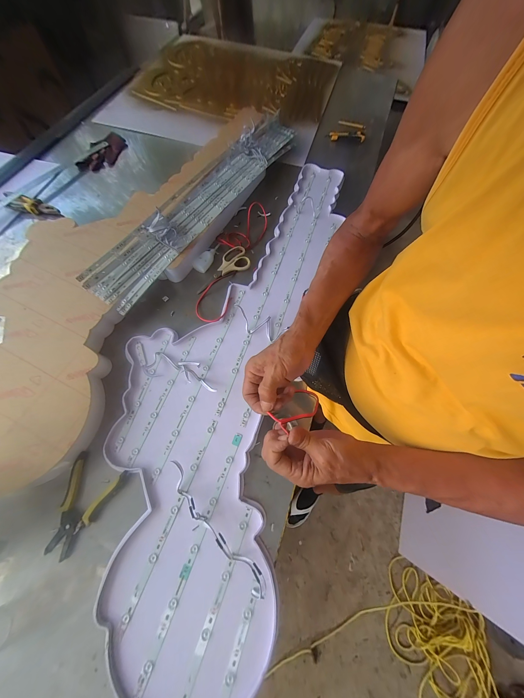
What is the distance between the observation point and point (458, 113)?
0.177 meters

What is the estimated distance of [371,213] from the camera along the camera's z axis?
32.3 centimetres

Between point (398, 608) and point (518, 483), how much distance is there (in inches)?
49.50

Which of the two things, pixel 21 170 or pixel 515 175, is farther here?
pixel 21 170

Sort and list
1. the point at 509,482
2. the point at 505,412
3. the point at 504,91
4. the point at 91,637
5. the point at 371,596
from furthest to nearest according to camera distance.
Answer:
the point at 371,596 > the point at 91,637 > the point at 509,482 > the point at 505,412 > the point at 504,91

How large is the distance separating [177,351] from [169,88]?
1290 mm

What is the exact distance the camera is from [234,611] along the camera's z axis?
38.0 cm

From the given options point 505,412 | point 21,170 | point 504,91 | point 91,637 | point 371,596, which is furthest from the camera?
point 371,596

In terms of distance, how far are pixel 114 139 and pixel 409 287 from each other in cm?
120.4

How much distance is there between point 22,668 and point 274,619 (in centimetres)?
40.1

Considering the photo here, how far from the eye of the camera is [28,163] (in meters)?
0.824

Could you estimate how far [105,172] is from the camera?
84.6cm

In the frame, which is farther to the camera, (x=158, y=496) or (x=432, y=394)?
(x=158, y=496)

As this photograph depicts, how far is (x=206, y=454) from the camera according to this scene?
471mm

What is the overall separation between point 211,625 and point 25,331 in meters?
0.691

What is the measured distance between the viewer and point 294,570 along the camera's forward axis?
101.3 centimetres

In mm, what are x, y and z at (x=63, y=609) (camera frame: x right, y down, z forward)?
(-339, 444, 386)

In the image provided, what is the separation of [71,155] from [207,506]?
4.275 feet

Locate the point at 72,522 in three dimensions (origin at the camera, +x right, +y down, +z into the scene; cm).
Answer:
(-35.4, 32.4, 42.2)

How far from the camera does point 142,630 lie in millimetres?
366

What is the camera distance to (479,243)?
178mm

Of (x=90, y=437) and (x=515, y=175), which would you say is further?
(x=90, y=437)

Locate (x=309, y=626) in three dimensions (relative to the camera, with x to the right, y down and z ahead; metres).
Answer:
(0.202, 1.174, 0.956)
